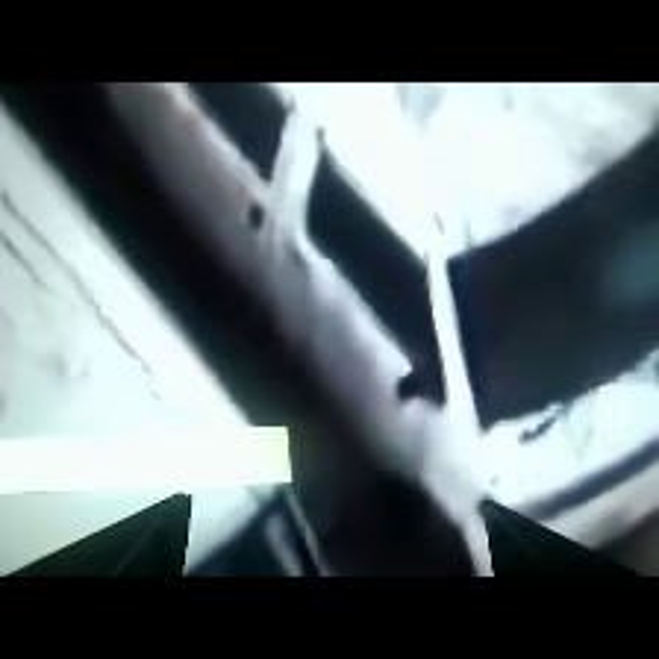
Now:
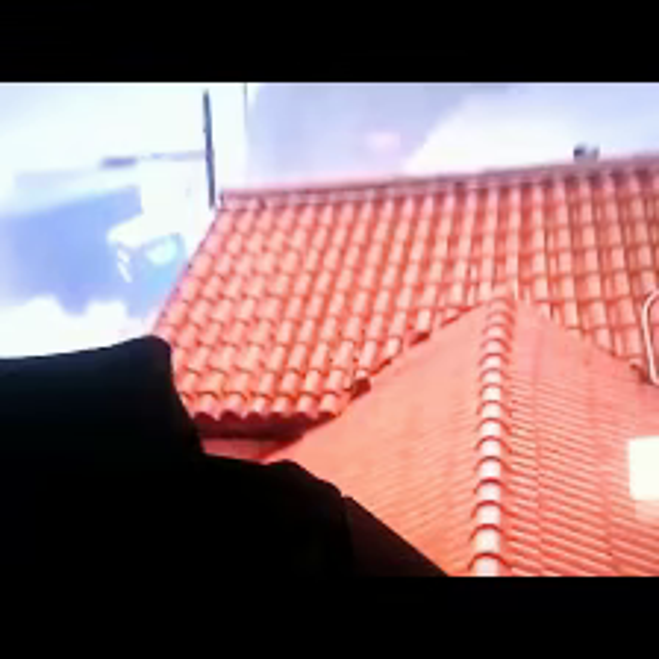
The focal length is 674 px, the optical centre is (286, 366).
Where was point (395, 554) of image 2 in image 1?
on the gripper
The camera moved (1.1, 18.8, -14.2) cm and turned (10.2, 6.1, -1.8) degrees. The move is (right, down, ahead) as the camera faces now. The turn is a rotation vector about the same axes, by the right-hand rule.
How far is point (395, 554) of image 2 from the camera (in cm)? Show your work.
Same point in image 1: it moves with the camera, so can't triangulate
Estimated depth ≈ 12.5 cm
